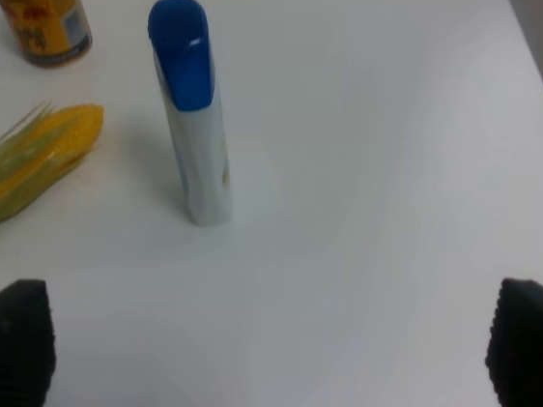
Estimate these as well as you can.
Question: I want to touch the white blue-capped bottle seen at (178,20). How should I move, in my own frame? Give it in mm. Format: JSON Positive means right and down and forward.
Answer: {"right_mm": -47, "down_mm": -32, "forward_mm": 225}

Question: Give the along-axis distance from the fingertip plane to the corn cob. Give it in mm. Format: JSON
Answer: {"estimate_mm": 293}

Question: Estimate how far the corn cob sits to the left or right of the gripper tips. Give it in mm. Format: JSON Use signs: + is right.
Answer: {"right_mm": -184}

